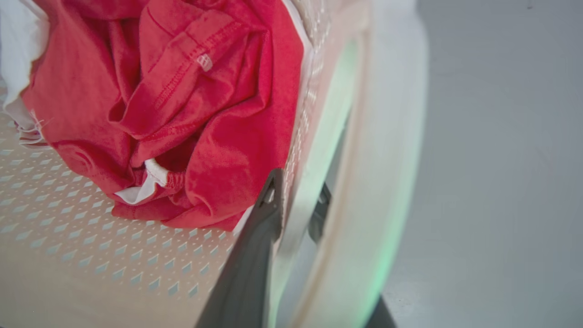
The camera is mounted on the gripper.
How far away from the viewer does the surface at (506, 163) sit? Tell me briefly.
Measured from the camera, the surface at (506, 163) is 19.6 cm away.
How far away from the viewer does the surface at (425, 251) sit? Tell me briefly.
Measured from the camera, the surface at (425, 251) is 21.9 cm away.
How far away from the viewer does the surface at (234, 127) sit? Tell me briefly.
Measured from the camera, the surface at (234, 127) is 16.5 cm away.
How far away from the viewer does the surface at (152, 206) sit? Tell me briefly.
Measured from the camera, the surface at (152, 206) is 19.0 cm away.
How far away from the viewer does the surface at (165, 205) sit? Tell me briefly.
Measured from the camera, the surface at (165, 205) is 19.0 cm away.
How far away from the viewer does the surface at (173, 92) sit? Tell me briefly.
Measured from the camera, the surface at (173, 92) is 15.5 cm away.
